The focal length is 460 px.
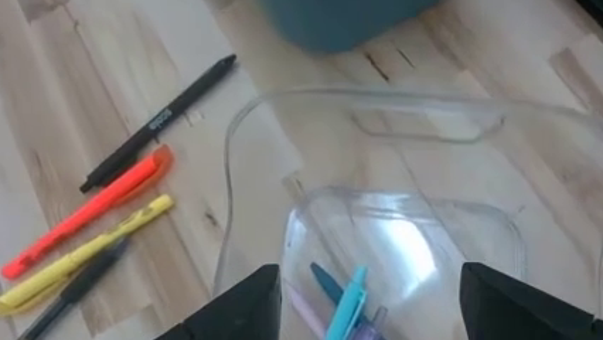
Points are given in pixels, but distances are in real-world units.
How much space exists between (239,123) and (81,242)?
0.442ft

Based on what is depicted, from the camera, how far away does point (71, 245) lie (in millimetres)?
316

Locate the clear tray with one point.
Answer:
[566,128]

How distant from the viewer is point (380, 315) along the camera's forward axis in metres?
0.259

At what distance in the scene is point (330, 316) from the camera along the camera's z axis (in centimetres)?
27.3

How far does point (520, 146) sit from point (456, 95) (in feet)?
0.180

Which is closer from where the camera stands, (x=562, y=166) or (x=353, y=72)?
(x=562, y=166)

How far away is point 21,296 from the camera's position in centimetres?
29.8

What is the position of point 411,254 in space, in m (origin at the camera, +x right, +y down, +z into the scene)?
(0.068, 0.052, 0.280)

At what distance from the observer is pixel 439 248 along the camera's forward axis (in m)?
0.279

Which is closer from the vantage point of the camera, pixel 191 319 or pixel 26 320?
pixel 191 319

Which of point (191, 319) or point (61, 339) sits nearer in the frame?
point (191, 319)

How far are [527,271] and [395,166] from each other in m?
0.104

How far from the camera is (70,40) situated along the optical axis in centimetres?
38.2

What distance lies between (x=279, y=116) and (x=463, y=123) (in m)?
0.126

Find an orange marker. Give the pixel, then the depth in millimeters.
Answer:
(88, 213), 316 millimeters

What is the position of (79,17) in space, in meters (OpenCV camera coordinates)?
(-0.179, -0.123, 0.390)

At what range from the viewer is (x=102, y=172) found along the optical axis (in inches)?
12.91

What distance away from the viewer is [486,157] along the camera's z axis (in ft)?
0.968
